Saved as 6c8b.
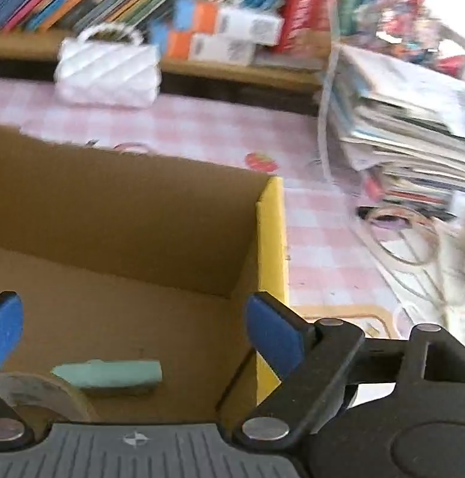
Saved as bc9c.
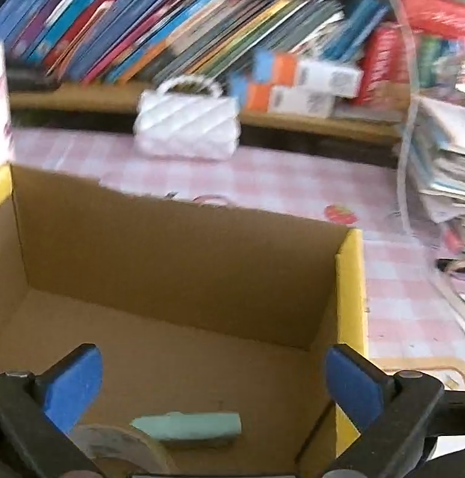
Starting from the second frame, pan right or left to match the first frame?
right
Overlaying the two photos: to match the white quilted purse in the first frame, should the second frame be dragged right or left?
left
